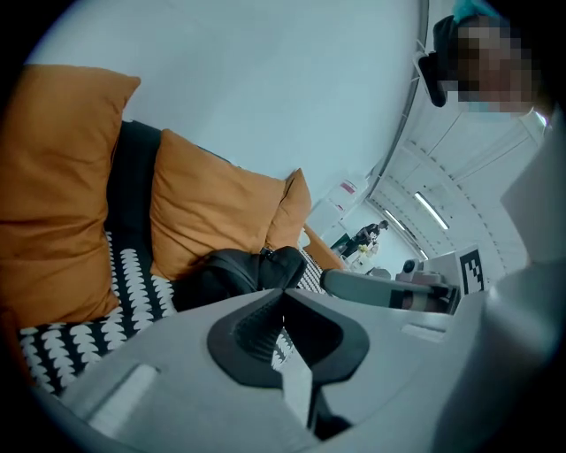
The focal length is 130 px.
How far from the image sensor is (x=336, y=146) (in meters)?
0.91

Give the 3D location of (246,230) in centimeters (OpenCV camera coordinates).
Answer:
(-12.9, 1.7, 46.4)

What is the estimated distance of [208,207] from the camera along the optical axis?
314mm

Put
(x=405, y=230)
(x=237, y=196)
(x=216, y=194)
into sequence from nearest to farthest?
(x=216, y=194) → (x=237, y=196) → (x=405, y=230)

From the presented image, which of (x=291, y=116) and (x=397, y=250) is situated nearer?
(x=291, y=116)

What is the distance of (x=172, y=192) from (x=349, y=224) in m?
5.97

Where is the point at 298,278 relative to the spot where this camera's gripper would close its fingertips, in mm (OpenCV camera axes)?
(48, 133, 342)

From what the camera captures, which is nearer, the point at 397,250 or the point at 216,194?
the point at 216,194

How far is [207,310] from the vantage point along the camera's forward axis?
0.07 metres

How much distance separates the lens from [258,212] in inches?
18.79

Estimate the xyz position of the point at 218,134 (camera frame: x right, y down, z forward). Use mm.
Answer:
(-217, -313, 378)

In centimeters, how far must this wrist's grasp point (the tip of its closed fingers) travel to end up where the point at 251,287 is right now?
21.4

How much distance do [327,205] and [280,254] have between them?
3.910ft

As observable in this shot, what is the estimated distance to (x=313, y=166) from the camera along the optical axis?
924 mm

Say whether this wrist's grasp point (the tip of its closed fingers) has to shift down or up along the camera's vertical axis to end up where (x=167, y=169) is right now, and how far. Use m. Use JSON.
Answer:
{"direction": "up", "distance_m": 0.173}

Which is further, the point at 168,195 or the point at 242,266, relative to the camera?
the point at 242,266

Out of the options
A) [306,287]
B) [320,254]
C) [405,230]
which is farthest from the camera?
[405,230]

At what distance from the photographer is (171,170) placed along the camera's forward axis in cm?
22.4

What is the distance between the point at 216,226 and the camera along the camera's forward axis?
353mm

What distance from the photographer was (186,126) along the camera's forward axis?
0.29m

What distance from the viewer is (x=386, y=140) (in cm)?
160.1

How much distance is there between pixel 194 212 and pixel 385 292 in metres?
0.38

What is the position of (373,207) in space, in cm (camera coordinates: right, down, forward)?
(389.2, -78.1, 504.3)

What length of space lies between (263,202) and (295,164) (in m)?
0.45

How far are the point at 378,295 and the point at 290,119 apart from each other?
2.231ft

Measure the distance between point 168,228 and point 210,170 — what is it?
0.18 m

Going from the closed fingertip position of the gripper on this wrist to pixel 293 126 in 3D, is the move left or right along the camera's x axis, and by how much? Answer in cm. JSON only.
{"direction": "right", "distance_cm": 4.2}
